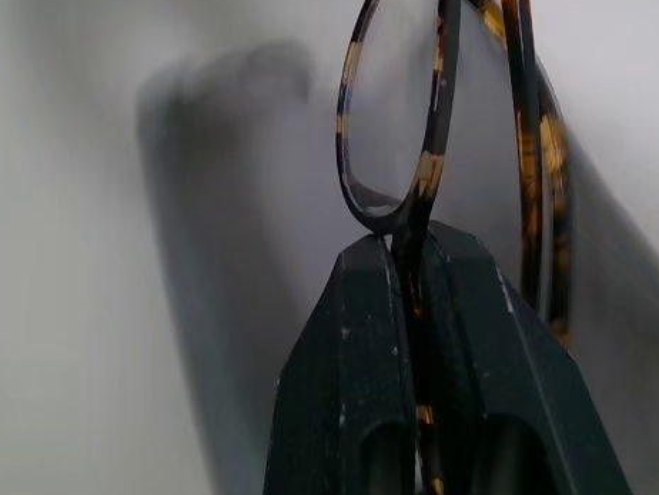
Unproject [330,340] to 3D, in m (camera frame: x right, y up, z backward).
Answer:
(0.000, -0.011, -0.067)

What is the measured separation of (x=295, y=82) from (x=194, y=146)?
4.4cm

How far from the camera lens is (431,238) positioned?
8.1cm

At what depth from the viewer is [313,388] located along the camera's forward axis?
0.208 ft

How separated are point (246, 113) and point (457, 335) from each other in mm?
154

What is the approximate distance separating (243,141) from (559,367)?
151 mm

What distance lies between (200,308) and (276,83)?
9.0 centimetres

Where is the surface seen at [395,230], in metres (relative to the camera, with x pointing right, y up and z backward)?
(0.010, 0.003, -0.087)

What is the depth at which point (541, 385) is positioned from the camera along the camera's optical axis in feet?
0.198

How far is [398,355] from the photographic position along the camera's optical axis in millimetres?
64

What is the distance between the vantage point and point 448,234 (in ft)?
0.269

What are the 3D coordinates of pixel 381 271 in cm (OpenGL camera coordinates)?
(0.7, -0.3, -7.6)

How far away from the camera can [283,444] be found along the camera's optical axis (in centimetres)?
6.0

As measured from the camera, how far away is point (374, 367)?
6.3 centimetres

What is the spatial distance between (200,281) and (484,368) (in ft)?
0.405

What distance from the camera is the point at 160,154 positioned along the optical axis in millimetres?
195

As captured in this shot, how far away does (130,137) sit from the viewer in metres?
0.200
